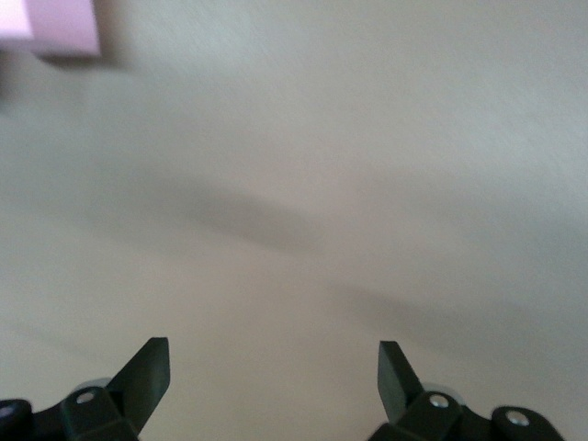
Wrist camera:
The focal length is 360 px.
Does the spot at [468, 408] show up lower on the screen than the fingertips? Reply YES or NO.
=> YES.
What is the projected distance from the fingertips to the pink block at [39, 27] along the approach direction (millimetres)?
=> 69 mm.
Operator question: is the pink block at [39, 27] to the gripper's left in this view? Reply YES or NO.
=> YES
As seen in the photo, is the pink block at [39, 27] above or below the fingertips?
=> Above.
